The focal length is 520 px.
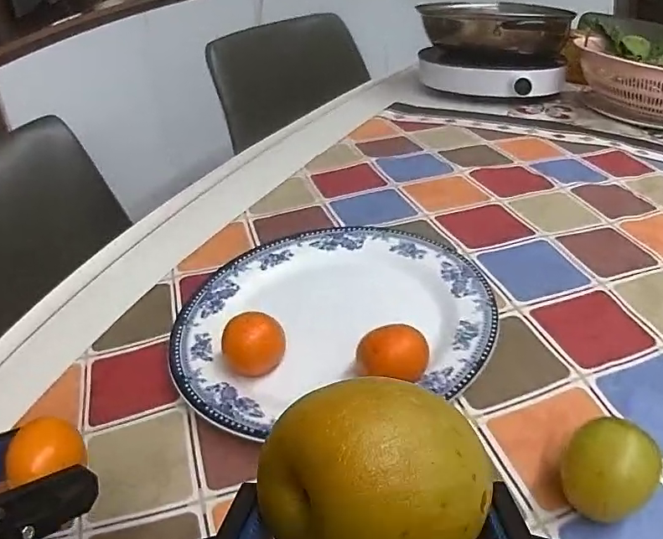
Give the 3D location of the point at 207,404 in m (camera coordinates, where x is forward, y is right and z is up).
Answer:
(0.286, -0.073, -0.076)

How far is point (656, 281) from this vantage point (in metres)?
0.347

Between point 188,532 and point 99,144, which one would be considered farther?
point 99,144

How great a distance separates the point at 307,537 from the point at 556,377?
0.793 ft

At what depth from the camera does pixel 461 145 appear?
1.990 feet

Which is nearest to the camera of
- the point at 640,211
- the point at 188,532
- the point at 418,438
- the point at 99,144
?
the point at 418,438

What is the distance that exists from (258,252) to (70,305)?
18.4 cm

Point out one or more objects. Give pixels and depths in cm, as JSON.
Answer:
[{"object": "pear", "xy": [375, 485], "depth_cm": 8.2}]

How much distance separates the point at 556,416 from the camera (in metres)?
0.259

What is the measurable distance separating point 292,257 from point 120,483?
22.0cm

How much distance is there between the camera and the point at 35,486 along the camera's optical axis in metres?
0.137

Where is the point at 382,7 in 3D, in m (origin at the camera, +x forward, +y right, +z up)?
(1.828, 0.176, 1.028)

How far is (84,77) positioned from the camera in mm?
932

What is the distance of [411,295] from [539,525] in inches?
7.40

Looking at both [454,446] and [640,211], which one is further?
[640,211]

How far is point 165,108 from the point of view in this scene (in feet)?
3.716

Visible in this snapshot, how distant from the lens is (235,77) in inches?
34.80

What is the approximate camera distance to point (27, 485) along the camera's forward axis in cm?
13.7
